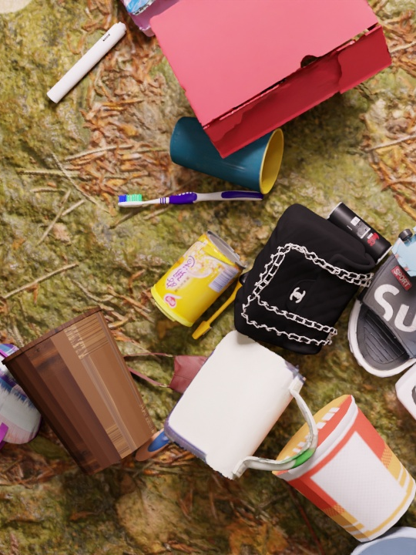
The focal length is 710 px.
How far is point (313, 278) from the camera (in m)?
0.734
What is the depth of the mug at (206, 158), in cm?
84.2
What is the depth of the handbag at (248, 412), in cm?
79.6
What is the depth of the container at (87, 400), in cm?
85.8
